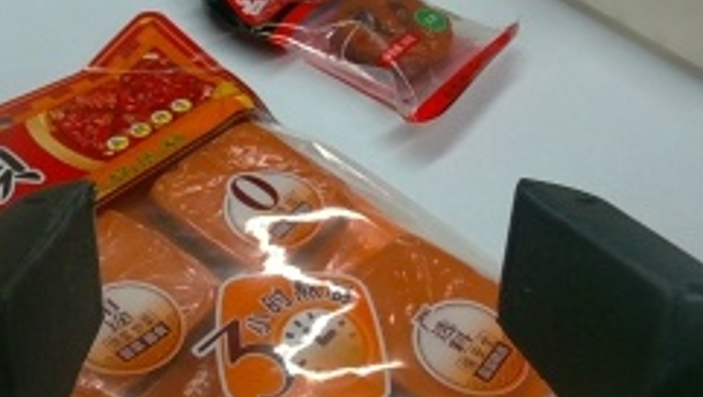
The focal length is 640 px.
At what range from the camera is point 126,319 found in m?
0.18

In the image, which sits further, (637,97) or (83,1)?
(637,97)

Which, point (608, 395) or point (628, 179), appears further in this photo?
point (628, 179)

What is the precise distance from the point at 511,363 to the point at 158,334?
106 millimetres

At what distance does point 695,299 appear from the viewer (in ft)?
0.26

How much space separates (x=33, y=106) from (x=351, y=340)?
0.555 feet

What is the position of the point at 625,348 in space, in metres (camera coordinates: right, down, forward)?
(0.035, 0.019, 0.085)

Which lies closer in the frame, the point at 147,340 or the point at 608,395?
the point at 608,395

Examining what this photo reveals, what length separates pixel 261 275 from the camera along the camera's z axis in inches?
7.92

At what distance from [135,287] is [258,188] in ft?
0.19

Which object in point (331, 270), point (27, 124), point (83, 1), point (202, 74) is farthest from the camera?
point (83, 1)

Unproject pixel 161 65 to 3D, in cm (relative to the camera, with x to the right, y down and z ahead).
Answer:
(-8.7, -6.1, 28.7)

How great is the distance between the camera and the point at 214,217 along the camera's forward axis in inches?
8.42

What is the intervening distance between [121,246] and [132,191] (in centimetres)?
2.6

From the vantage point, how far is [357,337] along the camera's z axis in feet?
0.63

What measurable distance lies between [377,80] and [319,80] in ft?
0.10

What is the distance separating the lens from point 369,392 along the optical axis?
178 mm

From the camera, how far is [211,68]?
0.29 meters

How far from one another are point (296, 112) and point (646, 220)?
0.16 metres

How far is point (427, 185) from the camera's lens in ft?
0.91

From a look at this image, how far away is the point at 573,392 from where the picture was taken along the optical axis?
0.309 ft

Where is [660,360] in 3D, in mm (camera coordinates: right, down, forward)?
(37, 20, 80)

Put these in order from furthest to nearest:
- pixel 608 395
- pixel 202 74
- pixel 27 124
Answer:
pixel 202 74 → pixel 27 124 → pixel 608 395
